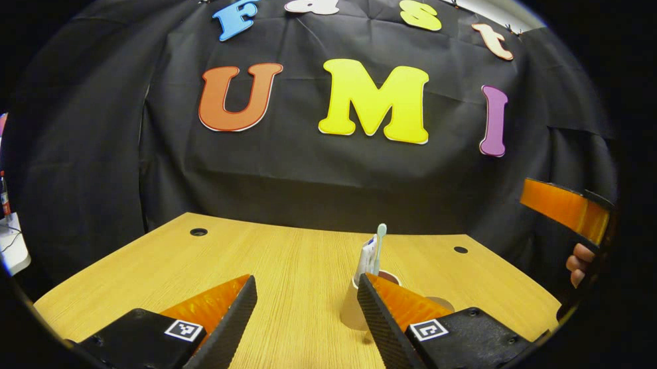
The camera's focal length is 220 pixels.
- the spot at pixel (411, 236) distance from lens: 62 centimetres.
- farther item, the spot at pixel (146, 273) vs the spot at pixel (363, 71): The spot at pixel (363, 71).
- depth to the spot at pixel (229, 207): 62 centimetres.
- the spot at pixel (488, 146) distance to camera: 59 centimetres.
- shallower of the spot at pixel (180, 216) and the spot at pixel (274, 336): The spot at pixel (274, 336).
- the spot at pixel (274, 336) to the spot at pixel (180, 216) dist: 55 centimetres.
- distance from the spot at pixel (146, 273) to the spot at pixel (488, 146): 104 centimetres.
